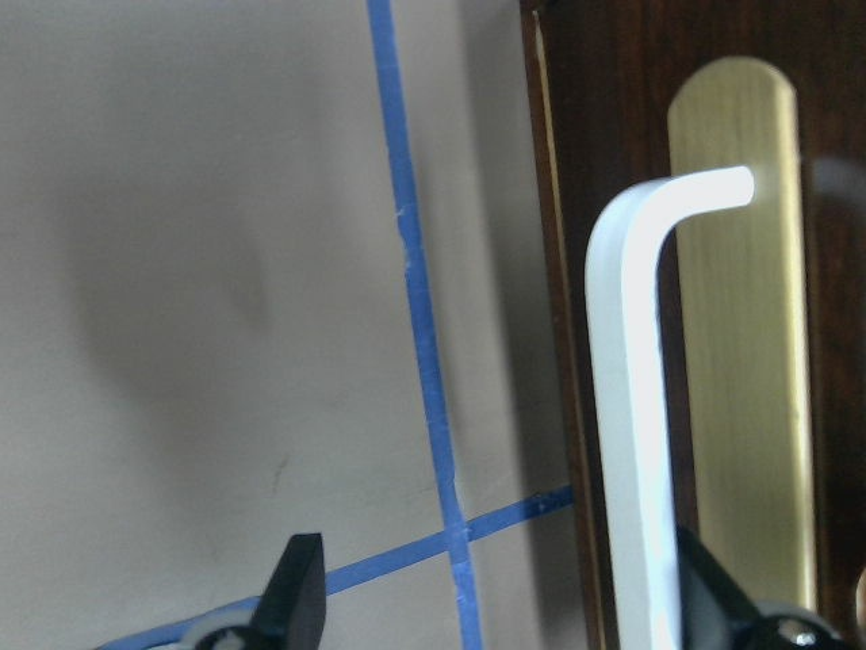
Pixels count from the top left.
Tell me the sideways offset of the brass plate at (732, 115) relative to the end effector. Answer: right 63 mm
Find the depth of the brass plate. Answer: 159 mm
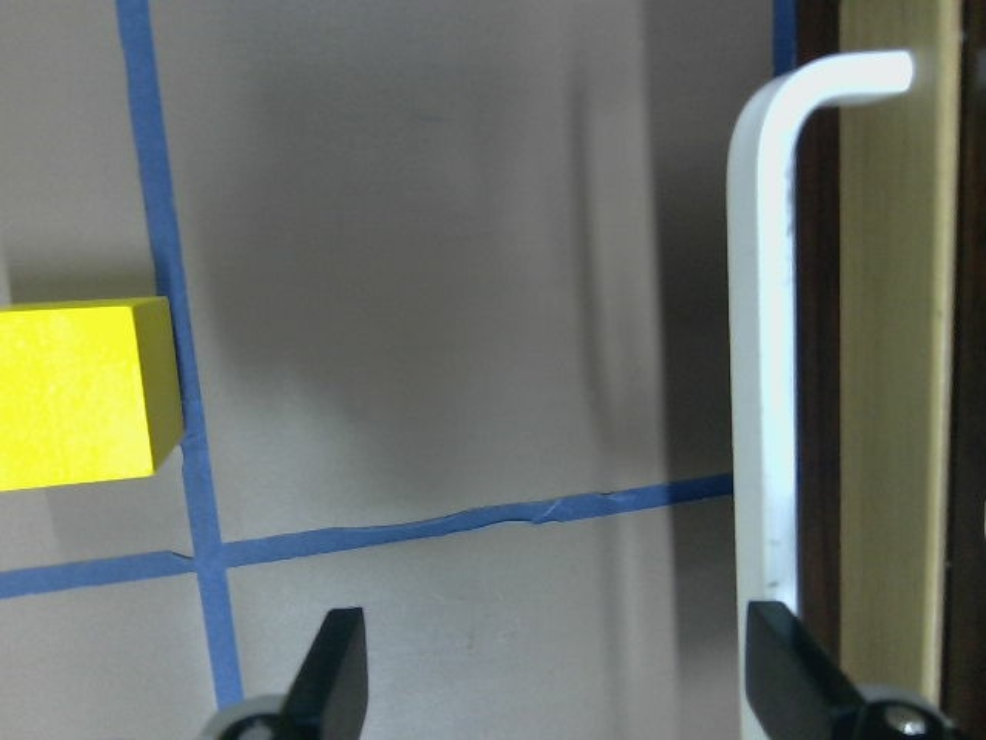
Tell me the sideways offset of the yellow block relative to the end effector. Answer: left 131 mm
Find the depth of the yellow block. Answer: 208 mm
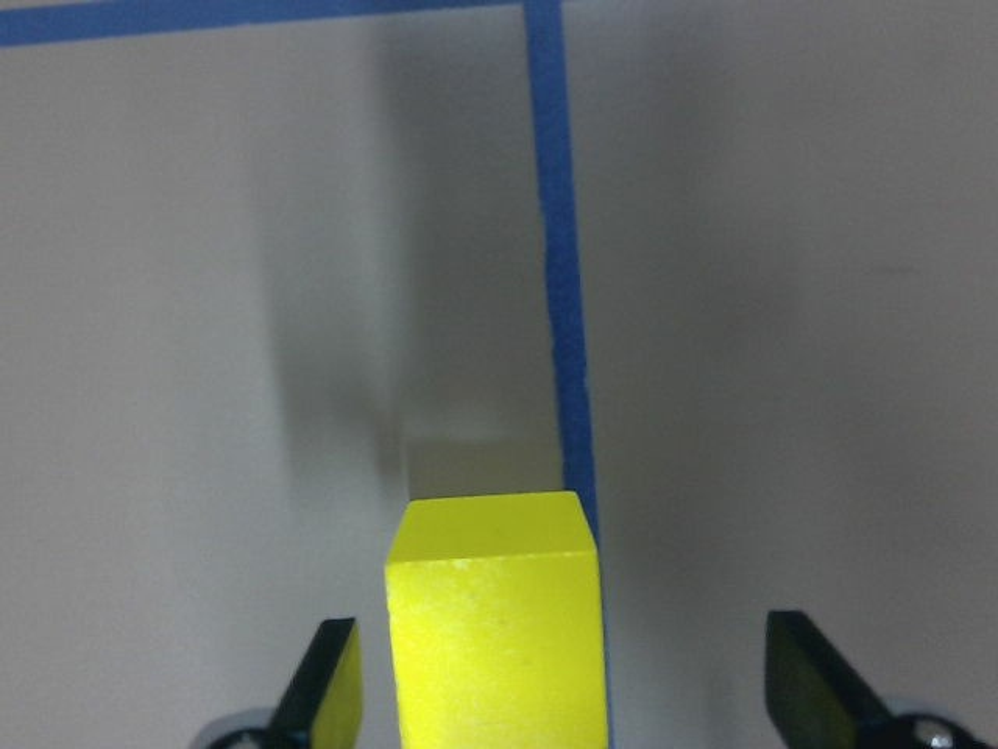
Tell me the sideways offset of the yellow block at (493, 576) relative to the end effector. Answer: left 15 mm
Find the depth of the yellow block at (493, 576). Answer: 173 mm
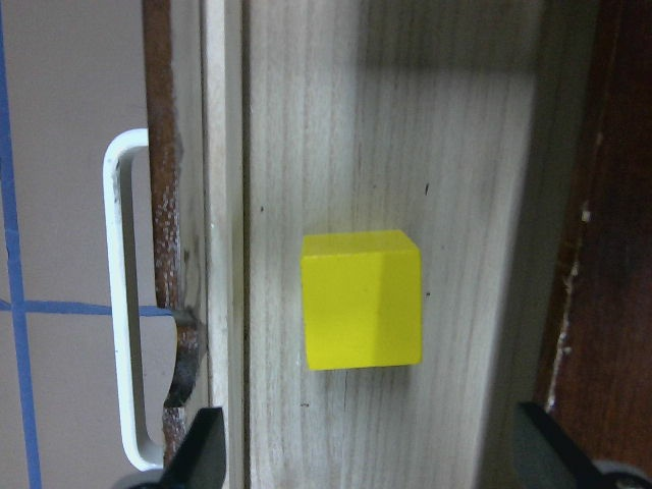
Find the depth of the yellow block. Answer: 191 mm
